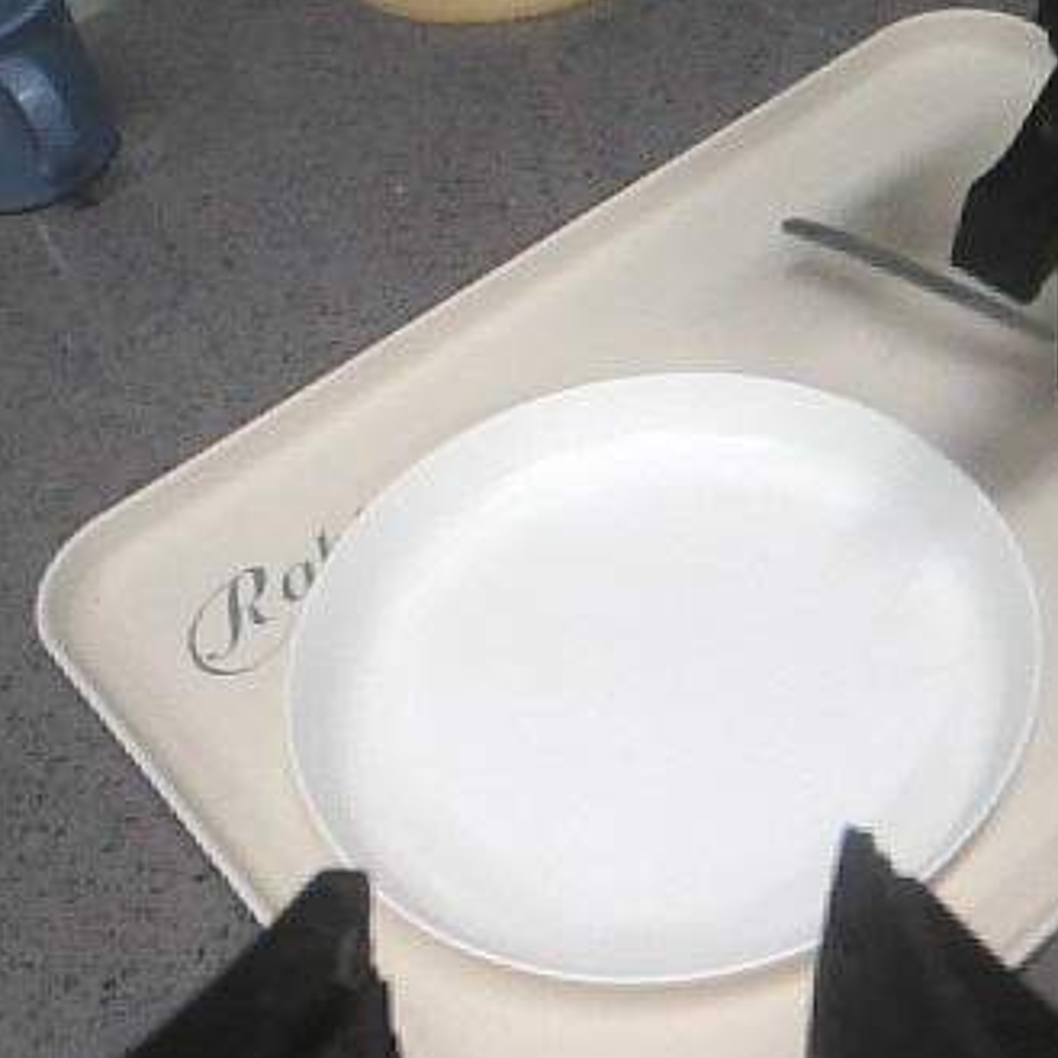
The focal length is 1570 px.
Query: What's the actual width across the plate located at [673, 628]? Roughly is fine.
Result: Approx. 7 in.
Query: What's the z-distance of the plate located at [673, 628] from the camera? Roughly is fine.
Result: Approx. 16 in.
